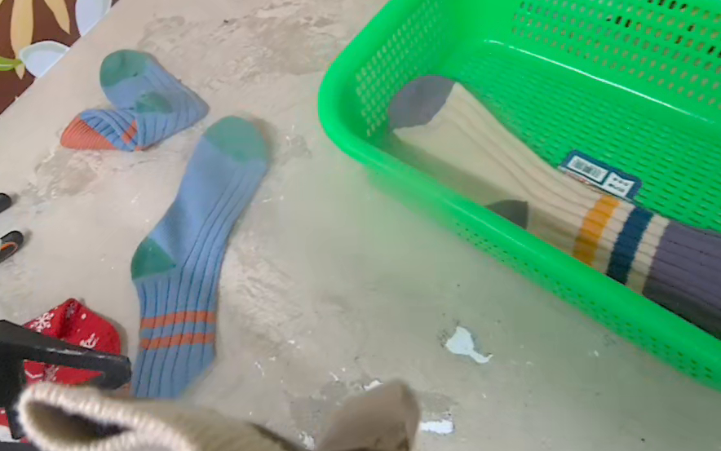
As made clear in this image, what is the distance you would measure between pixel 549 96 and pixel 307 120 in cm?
21.5

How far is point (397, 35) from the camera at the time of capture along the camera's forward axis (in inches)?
19.75

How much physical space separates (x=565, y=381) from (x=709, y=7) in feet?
0.93

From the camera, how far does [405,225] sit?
50.7 centimetres

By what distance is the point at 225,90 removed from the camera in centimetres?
59.0

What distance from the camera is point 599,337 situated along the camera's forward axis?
46.4cm

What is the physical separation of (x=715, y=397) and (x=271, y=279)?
0.30m

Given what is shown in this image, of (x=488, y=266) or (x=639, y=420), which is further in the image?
(x=488, y=266)

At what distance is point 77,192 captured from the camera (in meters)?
0.53

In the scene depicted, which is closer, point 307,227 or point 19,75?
point 307,227

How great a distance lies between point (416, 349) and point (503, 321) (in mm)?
67

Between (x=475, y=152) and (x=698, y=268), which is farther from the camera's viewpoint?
(x=475, y=152)

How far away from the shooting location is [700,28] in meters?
0.51

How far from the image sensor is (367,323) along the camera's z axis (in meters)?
0.47

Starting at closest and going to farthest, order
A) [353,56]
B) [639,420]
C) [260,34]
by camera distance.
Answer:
[639,420] → [353,56] → [260,34]

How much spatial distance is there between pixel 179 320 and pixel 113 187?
171mm

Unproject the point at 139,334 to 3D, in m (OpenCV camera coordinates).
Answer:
(-0.191, 0.090, 0.453)

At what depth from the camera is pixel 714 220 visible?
1.645 feet

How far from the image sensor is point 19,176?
0.54 metres

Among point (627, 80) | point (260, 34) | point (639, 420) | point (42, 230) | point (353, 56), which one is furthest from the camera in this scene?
point (260, 34)

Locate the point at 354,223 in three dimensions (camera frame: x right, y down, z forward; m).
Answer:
(-0.010, -0.002, 0.508)

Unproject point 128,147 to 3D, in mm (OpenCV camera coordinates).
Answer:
(-244, -78, 543)

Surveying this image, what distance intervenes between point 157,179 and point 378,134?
0.22 meters
